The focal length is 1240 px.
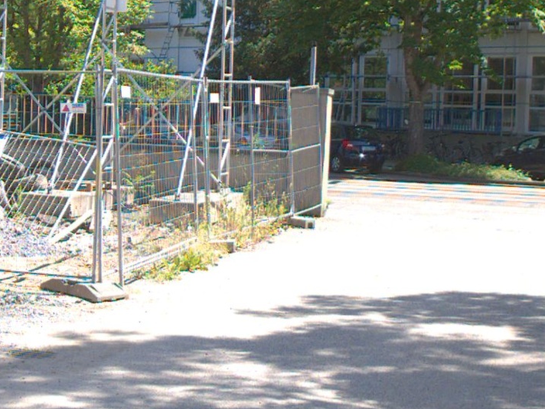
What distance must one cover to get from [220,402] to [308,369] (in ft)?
4.07

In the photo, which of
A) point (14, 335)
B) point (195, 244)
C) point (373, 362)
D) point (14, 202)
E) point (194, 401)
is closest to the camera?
point (194, 401)

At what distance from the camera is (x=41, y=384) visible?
7411mm

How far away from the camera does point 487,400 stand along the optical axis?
762 centimetres

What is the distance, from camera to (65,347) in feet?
28.5

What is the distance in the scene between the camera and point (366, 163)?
38896 mm

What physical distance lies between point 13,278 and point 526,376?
5.26m

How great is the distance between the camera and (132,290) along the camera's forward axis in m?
11.6

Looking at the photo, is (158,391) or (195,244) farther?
(195,244)

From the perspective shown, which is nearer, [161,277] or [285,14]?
[161,277]

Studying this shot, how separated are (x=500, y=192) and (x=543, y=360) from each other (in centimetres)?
2209

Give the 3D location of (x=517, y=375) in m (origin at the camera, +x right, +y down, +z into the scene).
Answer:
(1.54, 1.03, 8.26)

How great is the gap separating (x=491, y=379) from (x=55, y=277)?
4.87 meters

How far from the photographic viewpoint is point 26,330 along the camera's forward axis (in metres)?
9.26

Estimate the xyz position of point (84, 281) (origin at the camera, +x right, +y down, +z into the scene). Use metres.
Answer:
(-1.68, 0.66, 11.06)

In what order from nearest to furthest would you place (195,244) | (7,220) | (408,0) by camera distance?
(195,244) → (7,220) → (408,0)

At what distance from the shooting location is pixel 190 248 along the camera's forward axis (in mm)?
13710

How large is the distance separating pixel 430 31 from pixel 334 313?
32773 mm

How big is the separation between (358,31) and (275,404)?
37.5 m

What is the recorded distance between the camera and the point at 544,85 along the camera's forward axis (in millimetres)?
49437

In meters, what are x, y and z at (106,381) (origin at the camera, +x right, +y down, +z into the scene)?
(-1.02, 1.03, 7.59)

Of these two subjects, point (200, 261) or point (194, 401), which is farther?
point (200, 261)

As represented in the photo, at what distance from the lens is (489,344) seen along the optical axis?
9.46m
